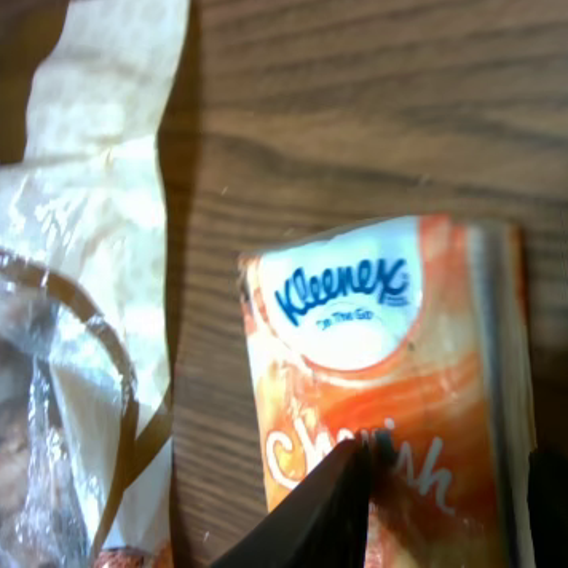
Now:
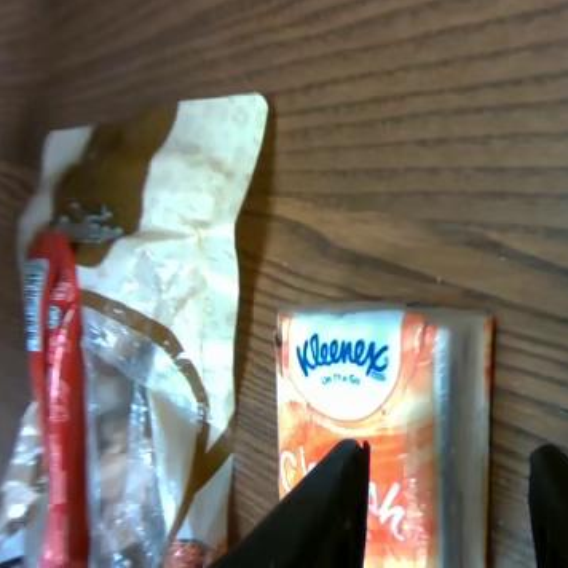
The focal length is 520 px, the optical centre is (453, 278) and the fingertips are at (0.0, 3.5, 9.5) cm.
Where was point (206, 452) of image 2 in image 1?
[136, 438]
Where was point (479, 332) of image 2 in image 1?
[505, 241]
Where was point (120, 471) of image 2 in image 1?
[20, 473]
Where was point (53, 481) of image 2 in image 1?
out of view
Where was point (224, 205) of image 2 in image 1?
[139, 114]
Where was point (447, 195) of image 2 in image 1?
[430, 74]
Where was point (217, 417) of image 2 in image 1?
[148, 393]
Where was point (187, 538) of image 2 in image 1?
[117, 546]
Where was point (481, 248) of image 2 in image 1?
[476, 133]
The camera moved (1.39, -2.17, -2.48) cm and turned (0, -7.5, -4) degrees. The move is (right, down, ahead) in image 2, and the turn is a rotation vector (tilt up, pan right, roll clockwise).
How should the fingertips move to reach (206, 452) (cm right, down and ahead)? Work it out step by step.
In image 1: (136, 438)
Lens distortion: small
With the camera's turn undone = (136, 438) rotated by (0, 7.5, 4) degrees = (214, 408)
Parallax in y = 408 - 452 = -44 px
Pixels from centre = 408 - 278 = 130 px
Depth = (focal length · move down - pixels from centre · move ahead) / parallax = (520 · (-2.17) - 130 · (-2.48)) / (-44) = (-1128.4 - (-322.4)) / (-44) = -806 / (-44) = 18.3 cm
Right of the camera = (x - centre x) · depth / focal length = (206 - 453) · 18.3 / 520 = -8.7 cm
Down from the camera = (y - centre y) · depth / focal length = (452 - 278) · 18.3 / 520 = 6.1 cm
From the fingertips = (right, down, depth) - fingertips = (-8.7, 6.1, 18.3) - (0.0, 3.5, 9.5) = (-8.7, 2.6, 8.8) cm
Would closing now pinch that exact spot? no
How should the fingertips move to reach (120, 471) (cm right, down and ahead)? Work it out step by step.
In image 1: (20, 473)
Lens distortion: small
With the camera's turn undone = (20, 473) rotated by (0, 7.5, 4) degrees = (114, 429)
Parallax in y = 429 - 471 = -42 px
Pixels from centre = 429 - 278 = 151 px
Depth = (focal length · move down - pixels from centre · move ahead) / parallax = (520 · (-2.17) - 151 · (-2.48)) / (-42) = (-1128.4 - (-374.48)) / (-42) = -753.92 / (-42) = 18.0 cm
Right of the camera ≈ -11.7 cm
Down from the camera ≈ 6.8 cm
From the fingertips = (right, down, depth) - fingertips = (-11.7, 6.8, 18.0) - (0.0, 3.5, 9.5) = (-11.7, 3.3, 8.5) cm
Would closing now pinch that exact spot? no
